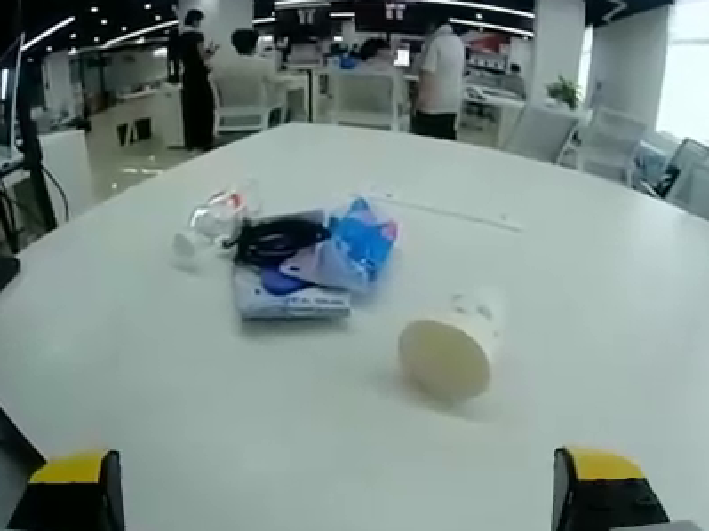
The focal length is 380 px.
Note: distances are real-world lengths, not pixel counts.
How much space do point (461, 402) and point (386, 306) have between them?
13.3 centimetres

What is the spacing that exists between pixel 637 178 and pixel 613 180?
20.6 centimetres

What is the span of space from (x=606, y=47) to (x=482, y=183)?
19.731 feet

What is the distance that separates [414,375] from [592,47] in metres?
7.001

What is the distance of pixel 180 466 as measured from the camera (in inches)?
8.20

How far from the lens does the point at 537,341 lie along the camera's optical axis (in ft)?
1.106

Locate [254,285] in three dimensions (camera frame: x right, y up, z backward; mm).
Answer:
(-105, -20, -389)

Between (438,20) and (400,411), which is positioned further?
(438,20)

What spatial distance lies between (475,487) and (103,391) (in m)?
0.300

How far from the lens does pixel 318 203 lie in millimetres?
602

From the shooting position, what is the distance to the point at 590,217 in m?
0.649

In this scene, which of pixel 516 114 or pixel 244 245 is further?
pixel 516 114

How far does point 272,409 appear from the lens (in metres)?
0.261

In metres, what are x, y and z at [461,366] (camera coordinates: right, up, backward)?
(0.079, -0.073, -0.261)

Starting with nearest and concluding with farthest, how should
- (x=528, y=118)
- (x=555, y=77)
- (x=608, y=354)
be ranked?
(x=608, y=354) → (x=528, y=118) → (x=555, y=77)

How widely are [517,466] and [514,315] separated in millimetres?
185

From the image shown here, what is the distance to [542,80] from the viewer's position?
456.1cm

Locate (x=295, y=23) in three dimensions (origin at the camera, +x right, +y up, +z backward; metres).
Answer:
(-0.554, 2.474, -3.220)

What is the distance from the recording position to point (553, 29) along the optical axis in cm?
413.7

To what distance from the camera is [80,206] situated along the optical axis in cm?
174.9

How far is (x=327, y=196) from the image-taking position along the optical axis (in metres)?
0.632

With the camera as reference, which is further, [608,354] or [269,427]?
[608,354]

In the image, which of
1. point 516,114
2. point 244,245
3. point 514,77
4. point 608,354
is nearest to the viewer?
point 608,354
